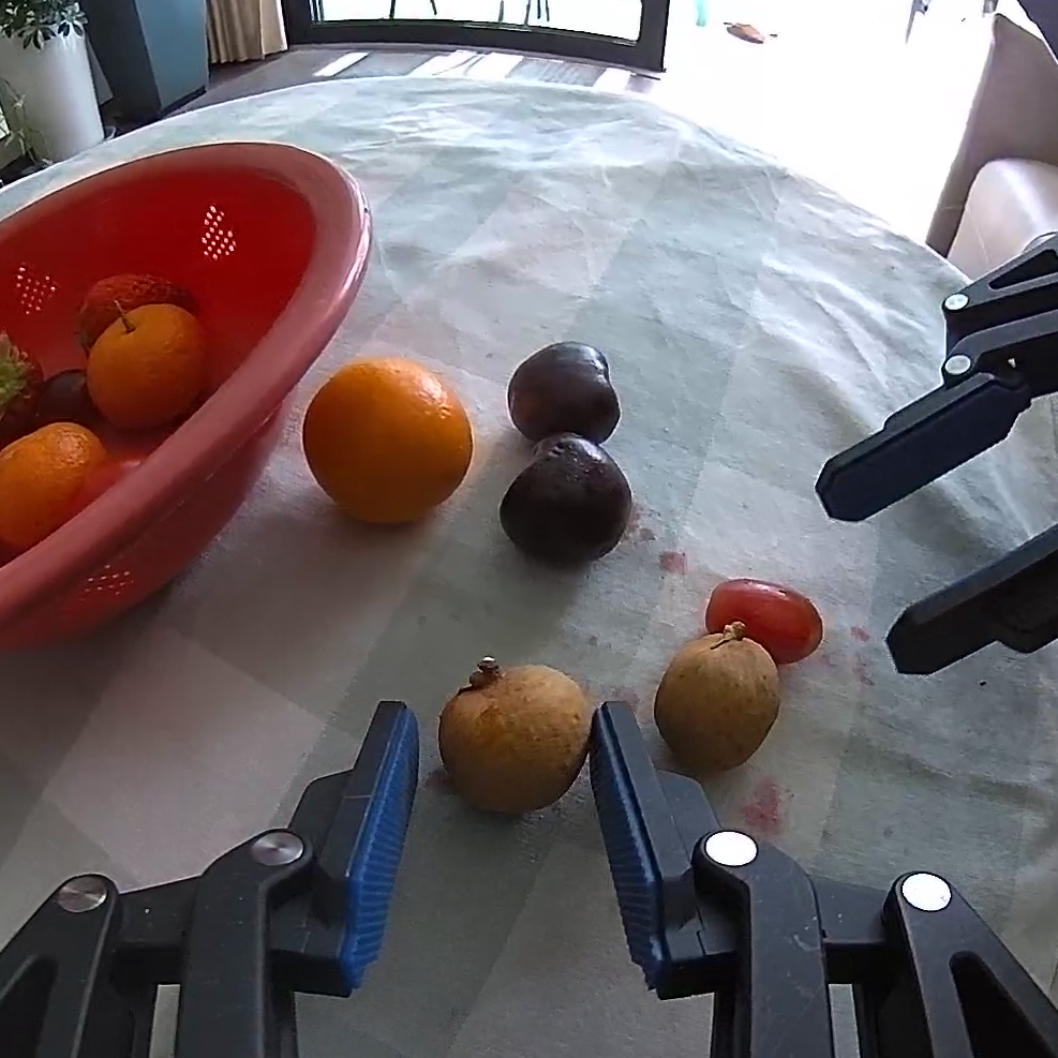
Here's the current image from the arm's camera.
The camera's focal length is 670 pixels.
**Question:** The arm sets a ruler down so it separates the orange seen at (388, 441) from the small red tomato seen at (780, 620). Which side of the ruler is the orange seen at (388, 441) on in the image, left or right?
**Answer:** Left.

**Question:** Suppose the orange seen at (388, 441) was accidentally set down in the small red tomato seen at (780, 620)'s spot. To return it, should it go right or left in this view?
**Answer:** Left.

**Question:** To tow the red bowl seen at (263, 228) further from the centre of the photo, which side of it should the rope be tied to, left or right?
**Answer:** Left.

**Question:** For a loop over y counting down from height-1 in top-left-origin pixel coordinates, which is reached first, the small red tomato seen at (780, 620) or the orange seen at (388, 441)?
**Answer:** The small red tomato.

**Question:** If you scatter-plot the objects' pixel coordinates on matplotlib's default y-up axes without inverting them, which of the small red tomato seen at (780, 620) or the orange seen at (388, 441) is plotted lower?
**Answer:** The orange.

